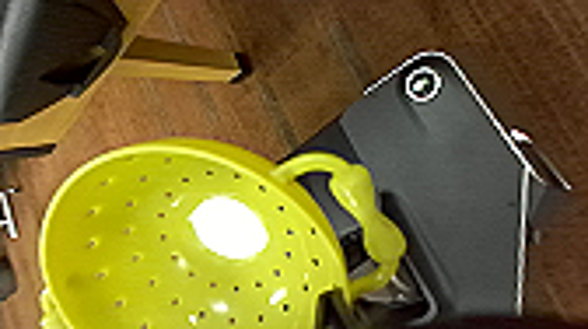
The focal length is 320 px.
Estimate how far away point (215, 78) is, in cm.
103.4
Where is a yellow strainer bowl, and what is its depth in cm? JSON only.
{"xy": [187, 239], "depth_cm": 16.6}
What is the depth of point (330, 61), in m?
0.932
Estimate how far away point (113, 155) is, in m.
0.131
